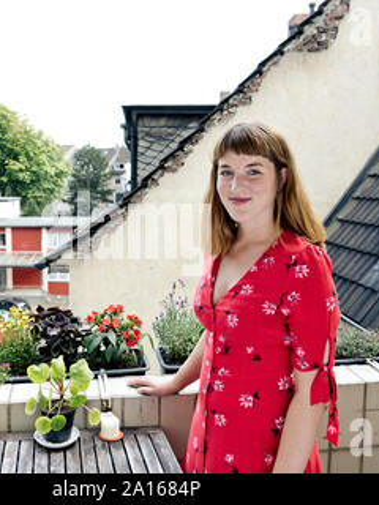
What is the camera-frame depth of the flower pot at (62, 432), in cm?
137.5
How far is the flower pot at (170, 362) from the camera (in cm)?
173.3
